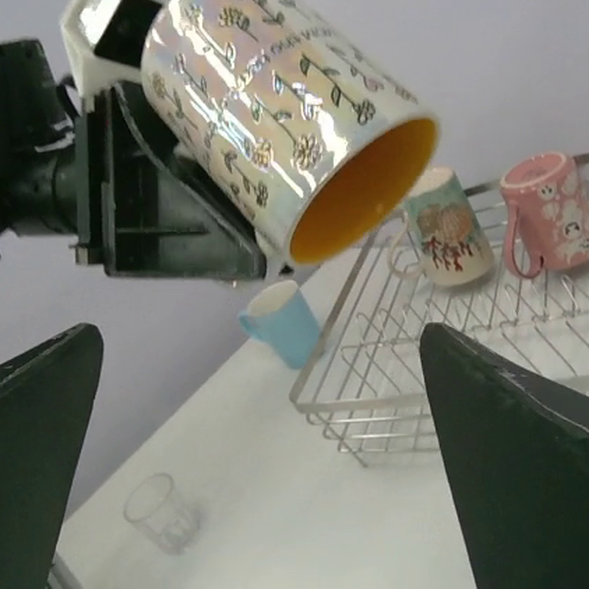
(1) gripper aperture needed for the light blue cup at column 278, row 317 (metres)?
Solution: Approximately 0.115 metres.
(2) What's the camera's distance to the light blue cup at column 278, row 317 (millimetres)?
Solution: Approximately 762 millimetres.
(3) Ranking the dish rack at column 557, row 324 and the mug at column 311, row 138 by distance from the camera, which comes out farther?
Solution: The dish rack.
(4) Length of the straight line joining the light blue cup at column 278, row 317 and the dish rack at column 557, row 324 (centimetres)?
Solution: Approximately 34.7 centimetres.
